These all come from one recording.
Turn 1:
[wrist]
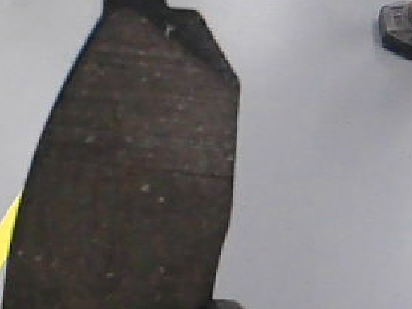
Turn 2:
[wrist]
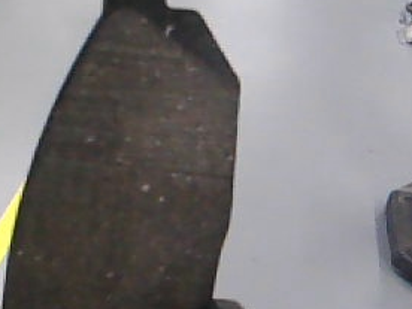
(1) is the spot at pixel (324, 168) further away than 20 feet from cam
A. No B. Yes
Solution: A
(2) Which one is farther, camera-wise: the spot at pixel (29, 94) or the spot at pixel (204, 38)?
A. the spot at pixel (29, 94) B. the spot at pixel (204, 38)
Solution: A
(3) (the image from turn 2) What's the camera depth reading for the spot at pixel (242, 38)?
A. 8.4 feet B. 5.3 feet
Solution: A
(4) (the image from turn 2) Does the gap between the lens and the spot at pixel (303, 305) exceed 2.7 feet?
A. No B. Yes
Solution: B
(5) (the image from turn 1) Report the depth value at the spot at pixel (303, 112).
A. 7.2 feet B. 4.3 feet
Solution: A
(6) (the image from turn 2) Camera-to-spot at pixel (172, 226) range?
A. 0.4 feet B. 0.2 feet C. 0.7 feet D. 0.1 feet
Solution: A
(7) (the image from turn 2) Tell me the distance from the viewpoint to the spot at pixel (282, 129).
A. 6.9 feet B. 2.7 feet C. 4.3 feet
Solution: A
